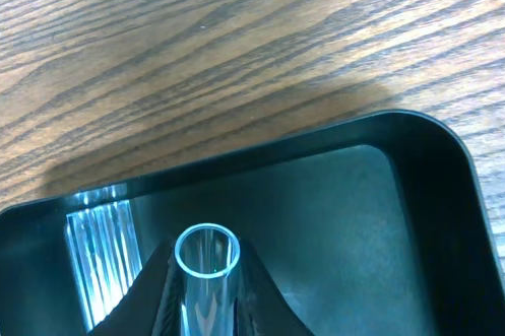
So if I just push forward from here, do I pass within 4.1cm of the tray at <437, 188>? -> No.
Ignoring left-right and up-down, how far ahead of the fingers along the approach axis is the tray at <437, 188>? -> About 1.1in.
